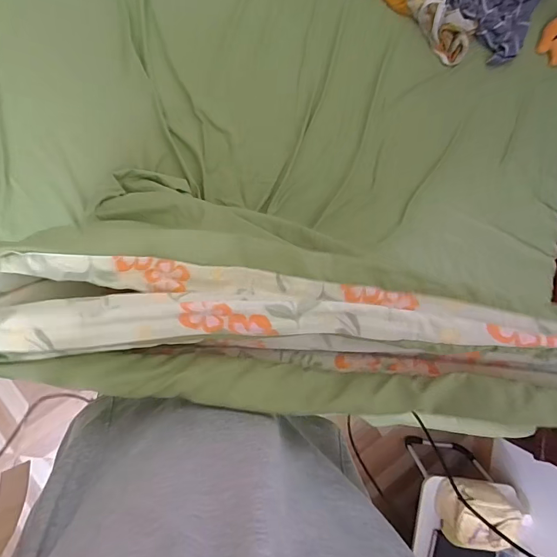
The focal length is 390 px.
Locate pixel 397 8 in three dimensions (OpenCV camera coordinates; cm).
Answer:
(38.4, -87.0, 124.6)

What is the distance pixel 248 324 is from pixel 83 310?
0.16 metres

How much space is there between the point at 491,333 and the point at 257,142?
879 mm

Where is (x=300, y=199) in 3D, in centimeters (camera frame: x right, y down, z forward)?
(6.3, -23.2, 113.8)

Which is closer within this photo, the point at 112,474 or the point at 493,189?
the point at 112,474

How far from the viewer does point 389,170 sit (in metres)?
1.24

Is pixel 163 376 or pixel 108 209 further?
pixel 108 209

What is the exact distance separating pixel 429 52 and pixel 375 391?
4.275ft

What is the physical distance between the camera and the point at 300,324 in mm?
410

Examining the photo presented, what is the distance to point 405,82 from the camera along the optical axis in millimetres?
1249

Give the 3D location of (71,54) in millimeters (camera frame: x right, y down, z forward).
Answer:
(-541, -585, 972)

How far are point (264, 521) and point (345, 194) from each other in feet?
3.38

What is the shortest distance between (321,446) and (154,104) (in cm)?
92.3

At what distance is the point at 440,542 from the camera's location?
158.6cm

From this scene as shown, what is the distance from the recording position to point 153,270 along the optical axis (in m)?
0.46

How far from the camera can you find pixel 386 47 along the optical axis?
122.9cm

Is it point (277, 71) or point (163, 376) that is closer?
point (163, 376)

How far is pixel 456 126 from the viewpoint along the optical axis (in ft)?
4.39

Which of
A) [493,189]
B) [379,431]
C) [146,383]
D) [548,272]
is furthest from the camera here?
[379,431]

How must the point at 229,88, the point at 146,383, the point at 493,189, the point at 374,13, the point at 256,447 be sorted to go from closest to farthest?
the point at 256,447 → the point at 146,383 → the point at 229,88 → the point at 374,13 → the point at 493,189

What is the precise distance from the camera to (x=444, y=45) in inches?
49.71

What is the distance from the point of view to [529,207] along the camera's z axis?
142.3 centimetres

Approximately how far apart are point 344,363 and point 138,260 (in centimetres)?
26.5
